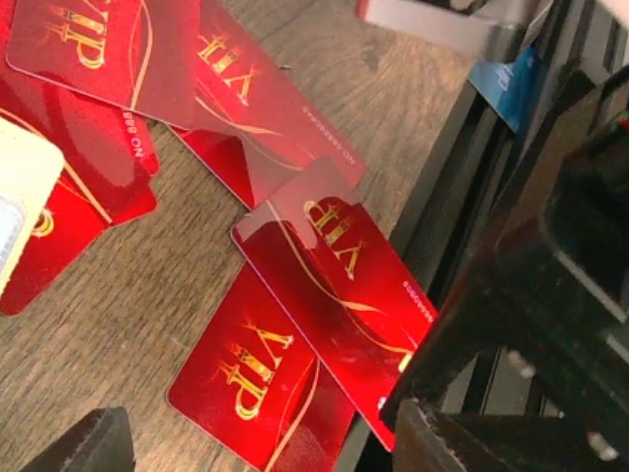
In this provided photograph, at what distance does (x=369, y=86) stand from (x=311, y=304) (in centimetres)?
10.1

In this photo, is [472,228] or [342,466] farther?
[472,228]

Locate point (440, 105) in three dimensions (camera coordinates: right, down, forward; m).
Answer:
(0.055, -0.058, 0.263)

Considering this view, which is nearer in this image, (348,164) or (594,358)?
(594,358)

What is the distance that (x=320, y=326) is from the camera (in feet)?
0.586

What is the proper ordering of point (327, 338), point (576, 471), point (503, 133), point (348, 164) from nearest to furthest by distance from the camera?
point (576, 471) < point (327, 338) < point (348, 164) < point (503, 133)

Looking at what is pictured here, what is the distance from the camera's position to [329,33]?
0.230 metres

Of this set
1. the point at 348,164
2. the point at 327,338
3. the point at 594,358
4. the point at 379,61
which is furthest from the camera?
the point at 379,61

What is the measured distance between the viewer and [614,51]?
1.385 feet

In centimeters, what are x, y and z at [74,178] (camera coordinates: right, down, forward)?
(-6.1, -1.5, 14.1)

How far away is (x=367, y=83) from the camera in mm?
235

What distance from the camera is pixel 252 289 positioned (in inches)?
6.62

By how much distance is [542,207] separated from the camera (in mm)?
100

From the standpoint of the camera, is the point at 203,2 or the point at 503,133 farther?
the point at 503,133

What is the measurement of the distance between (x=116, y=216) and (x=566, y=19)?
1.163ft

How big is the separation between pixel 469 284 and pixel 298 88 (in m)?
0.121

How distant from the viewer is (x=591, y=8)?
42.6 cm

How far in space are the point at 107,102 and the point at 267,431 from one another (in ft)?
0.326

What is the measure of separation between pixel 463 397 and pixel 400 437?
12.3 centimetres

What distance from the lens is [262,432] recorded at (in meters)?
0.155

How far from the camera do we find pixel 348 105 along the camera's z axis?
0.731 feet

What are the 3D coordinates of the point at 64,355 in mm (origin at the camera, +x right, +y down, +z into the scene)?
(-58, 28, 129)
